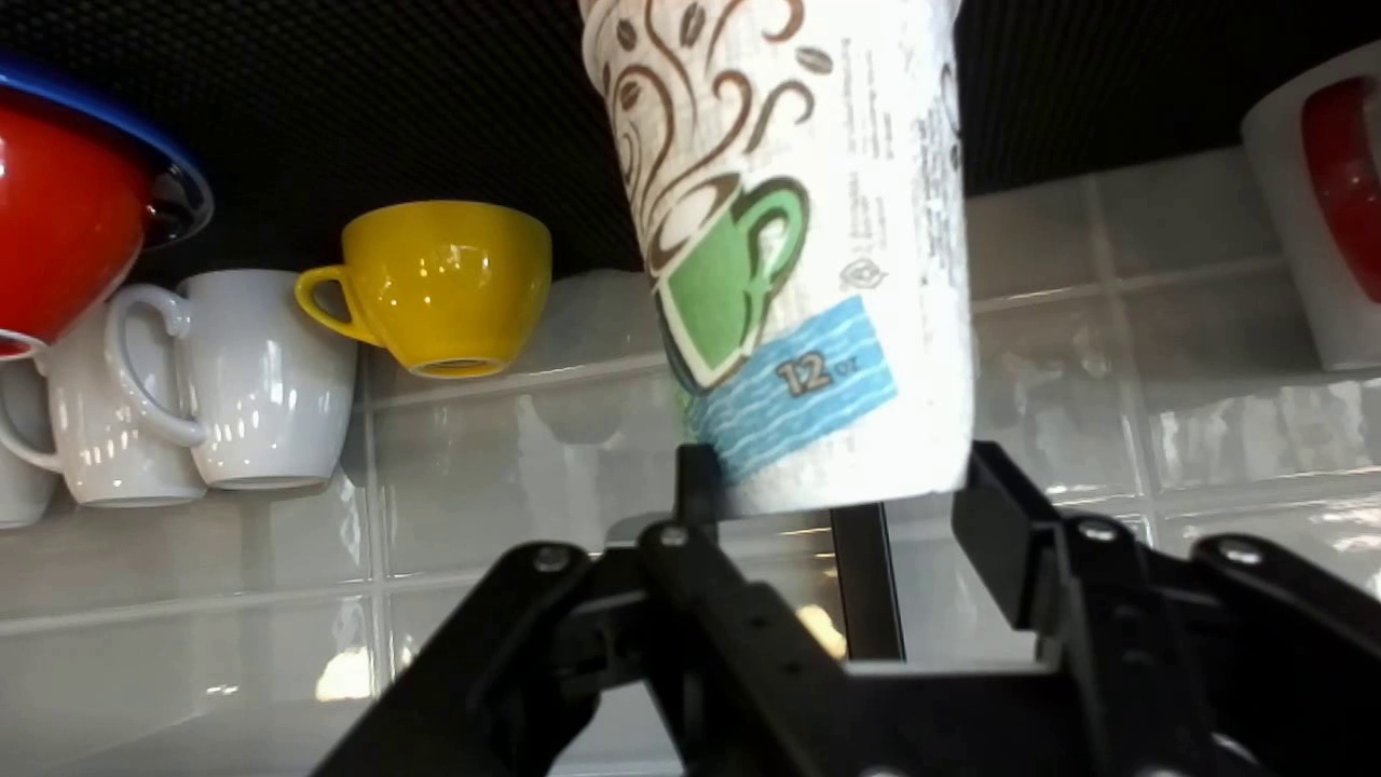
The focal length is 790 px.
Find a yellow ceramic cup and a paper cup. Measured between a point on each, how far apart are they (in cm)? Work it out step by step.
Yellow ceramic cup: pixel (443, 276), depth ≈ 33.2 cm
Paper cup: pixel (783, 100), depth ≈ 13.9 cm
Difference across the image ≈ 12.1 cm
Depth difference = 33.2 − 13.9 = 19.3 cm
Distance = √(difference across the image² + depth difference²) = √(12.1² + 19.3²) = 22.8 cm
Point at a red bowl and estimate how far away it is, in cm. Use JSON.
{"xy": [73, 174], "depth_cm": 21.4}
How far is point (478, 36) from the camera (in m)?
0.219
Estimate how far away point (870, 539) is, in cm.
35.9
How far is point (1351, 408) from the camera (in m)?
0.343
